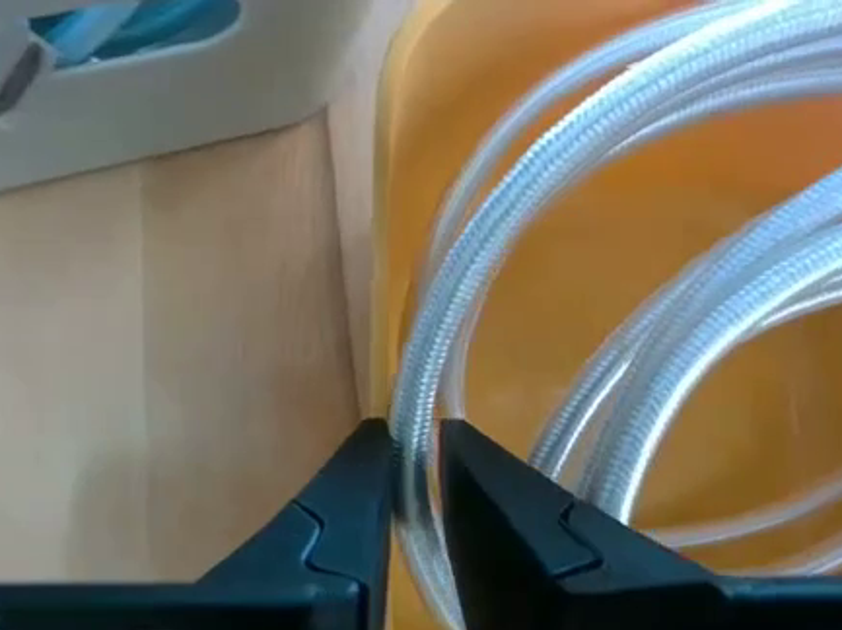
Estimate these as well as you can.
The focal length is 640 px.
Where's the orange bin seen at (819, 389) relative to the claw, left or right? Right.
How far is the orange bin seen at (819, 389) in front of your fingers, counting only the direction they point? 6.0 centimetres.
